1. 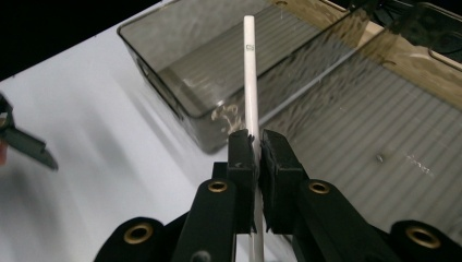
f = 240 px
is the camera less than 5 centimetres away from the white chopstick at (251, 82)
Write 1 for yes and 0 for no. 0
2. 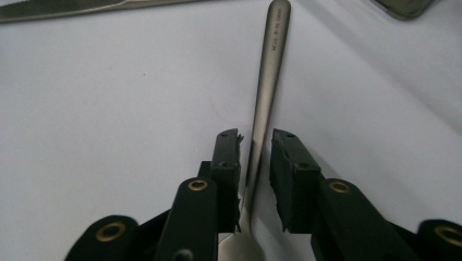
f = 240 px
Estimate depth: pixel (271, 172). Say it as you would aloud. Ten centimetres
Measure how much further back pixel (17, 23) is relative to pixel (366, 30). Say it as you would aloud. Three centimetres
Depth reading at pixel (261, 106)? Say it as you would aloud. Twelve centimetres
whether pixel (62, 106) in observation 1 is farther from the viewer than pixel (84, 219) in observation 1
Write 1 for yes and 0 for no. 1
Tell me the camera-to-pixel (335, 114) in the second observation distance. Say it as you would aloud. Twelve centimetres
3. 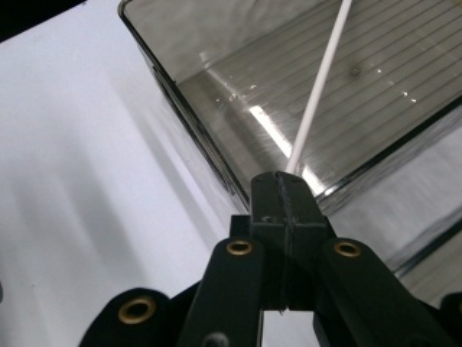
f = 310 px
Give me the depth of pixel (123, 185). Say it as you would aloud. Twenty-two centimetres
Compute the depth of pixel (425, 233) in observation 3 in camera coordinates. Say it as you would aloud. Eighteen centimetres
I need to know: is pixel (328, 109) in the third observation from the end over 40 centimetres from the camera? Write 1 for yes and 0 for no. 0
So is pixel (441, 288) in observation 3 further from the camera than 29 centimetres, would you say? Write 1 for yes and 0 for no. 0
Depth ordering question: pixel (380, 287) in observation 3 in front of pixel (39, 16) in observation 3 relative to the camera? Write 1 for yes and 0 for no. 1
